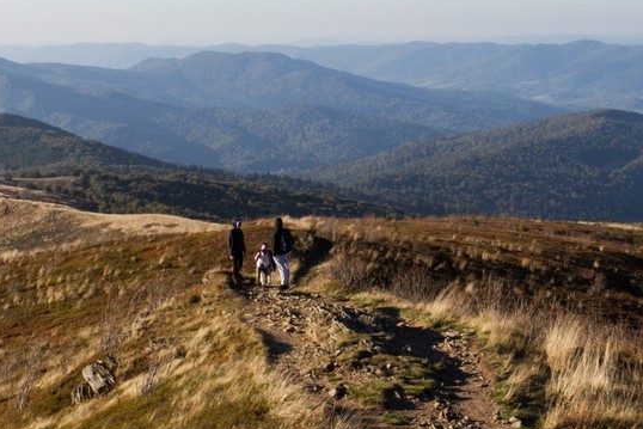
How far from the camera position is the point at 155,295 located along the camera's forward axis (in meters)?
23.3

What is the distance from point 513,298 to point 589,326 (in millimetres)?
6564

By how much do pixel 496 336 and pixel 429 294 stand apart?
7909mm

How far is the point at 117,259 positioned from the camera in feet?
101

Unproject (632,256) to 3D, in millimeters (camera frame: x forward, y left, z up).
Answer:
(32916, -14748, -2019)

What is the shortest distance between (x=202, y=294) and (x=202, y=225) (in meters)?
23.7

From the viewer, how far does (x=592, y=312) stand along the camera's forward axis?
74.6 ft

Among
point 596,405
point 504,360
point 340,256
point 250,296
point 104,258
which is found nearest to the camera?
point 596,405

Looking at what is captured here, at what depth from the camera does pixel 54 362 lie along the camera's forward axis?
63.4 feet

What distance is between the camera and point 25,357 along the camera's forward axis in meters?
20.4

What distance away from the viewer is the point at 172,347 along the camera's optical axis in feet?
50.8

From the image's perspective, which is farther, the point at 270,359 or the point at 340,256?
the point at 340,256

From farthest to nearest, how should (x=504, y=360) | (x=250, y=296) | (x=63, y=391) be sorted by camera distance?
(x=250, y=296) > (x=63, y=391) > (x=504, y=360)

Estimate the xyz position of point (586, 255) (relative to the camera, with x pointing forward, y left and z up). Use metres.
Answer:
(31.11, -11.90, -1.86)

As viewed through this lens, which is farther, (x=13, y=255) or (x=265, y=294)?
(x=13, y=255)

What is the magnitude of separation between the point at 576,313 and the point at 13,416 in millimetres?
16855

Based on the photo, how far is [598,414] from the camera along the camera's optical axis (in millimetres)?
9996

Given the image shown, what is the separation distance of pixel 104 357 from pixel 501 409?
405 inches

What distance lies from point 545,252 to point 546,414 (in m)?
21.3

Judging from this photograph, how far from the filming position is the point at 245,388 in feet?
36.8

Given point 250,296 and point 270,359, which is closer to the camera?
point 270,359

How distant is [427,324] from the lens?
50.7 ft

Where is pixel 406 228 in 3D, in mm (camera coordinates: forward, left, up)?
(35773, -4457, -783)
